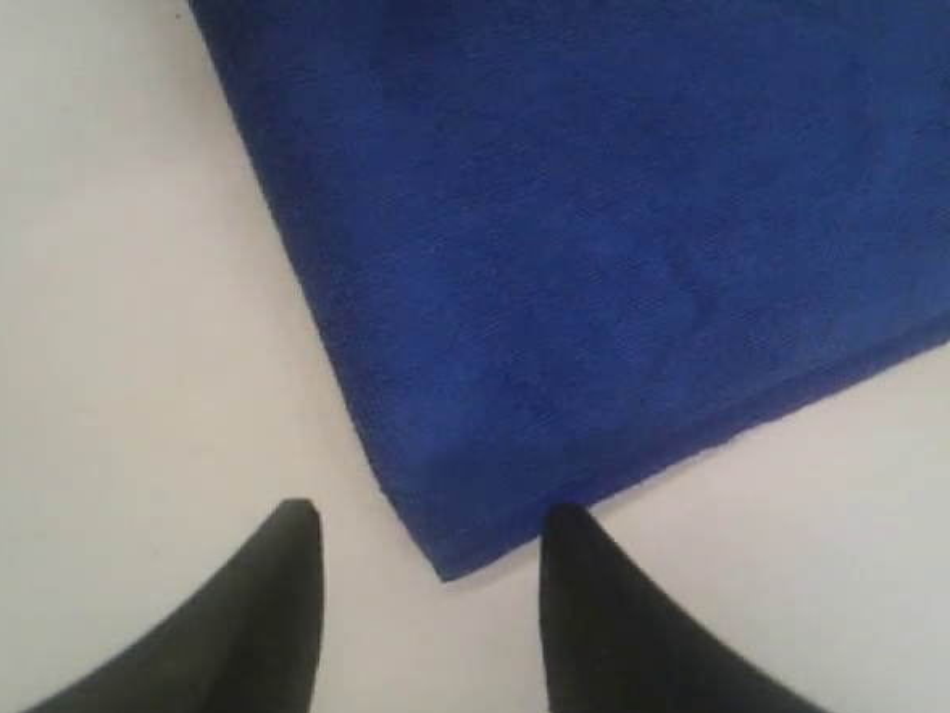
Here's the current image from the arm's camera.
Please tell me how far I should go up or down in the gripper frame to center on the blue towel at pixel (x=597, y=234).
3.5 centimetres up
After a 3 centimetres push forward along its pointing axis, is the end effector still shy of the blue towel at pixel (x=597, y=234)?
Yes
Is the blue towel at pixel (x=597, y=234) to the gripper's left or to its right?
Right
